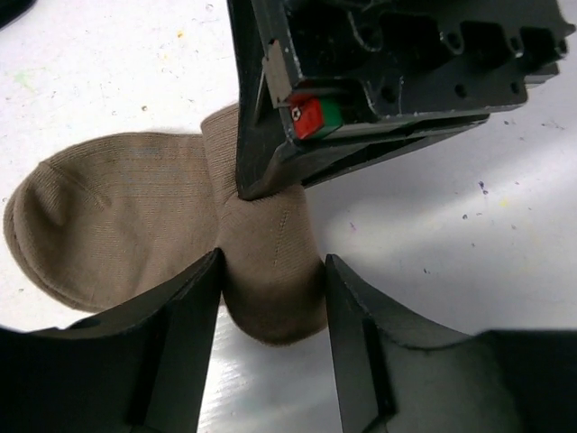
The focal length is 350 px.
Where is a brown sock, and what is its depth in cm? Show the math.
Pixel: (273, 292)
Endpoints: (219, 230), (308, 218)
Span in the image = √((308 − 219)² + (230 − 218)²) = 90 px
Real span ≈ 3.8 cm
Distance from the camera = focal length × real span / span in the image = 350 × 3.8 / 90 = 14.8 cm
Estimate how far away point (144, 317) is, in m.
0.08
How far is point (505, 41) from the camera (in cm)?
7.1
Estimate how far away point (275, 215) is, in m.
0.14
